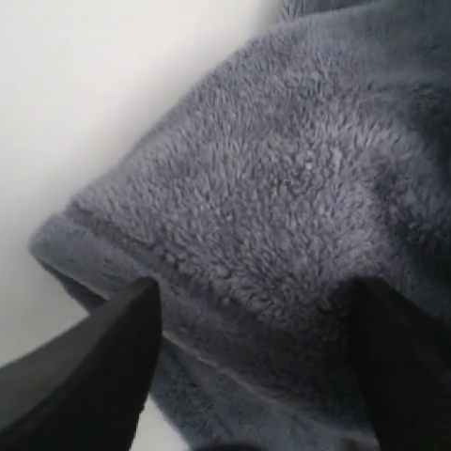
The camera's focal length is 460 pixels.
From the fingertips, the distance to the towel at (296, 210) comes to 4 centimeters.
